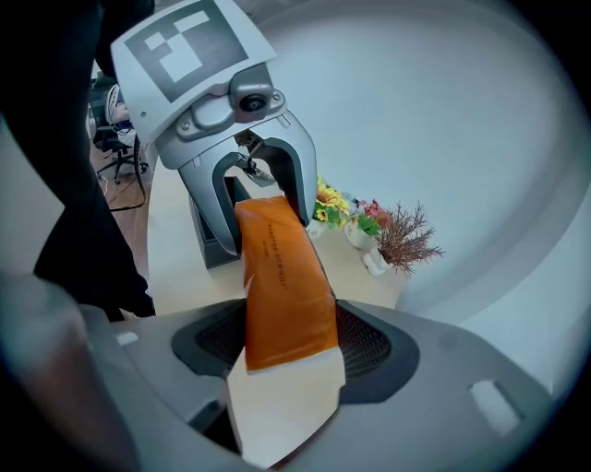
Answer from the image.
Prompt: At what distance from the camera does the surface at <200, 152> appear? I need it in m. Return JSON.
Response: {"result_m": 0.082}

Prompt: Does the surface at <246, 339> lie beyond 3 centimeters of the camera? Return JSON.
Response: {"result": true}

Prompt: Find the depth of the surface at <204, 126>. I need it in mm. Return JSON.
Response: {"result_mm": 71}

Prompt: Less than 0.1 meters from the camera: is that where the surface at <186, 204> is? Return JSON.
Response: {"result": false}

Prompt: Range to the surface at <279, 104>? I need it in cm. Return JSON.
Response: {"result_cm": 9.1}

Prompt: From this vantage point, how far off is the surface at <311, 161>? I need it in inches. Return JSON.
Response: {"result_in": 4.9}

